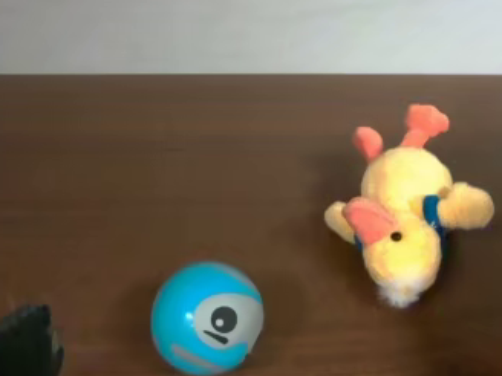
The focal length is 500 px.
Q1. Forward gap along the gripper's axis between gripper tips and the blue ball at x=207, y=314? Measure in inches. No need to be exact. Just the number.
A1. 4

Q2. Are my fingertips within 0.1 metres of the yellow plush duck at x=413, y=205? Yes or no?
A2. No

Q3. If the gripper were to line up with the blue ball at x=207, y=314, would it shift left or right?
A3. left

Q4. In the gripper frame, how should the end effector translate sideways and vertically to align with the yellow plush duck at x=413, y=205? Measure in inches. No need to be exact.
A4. right 3; down 4

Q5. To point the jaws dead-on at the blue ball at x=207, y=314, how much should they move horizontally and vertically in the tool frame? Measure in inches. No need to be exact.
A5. left 2; down 4

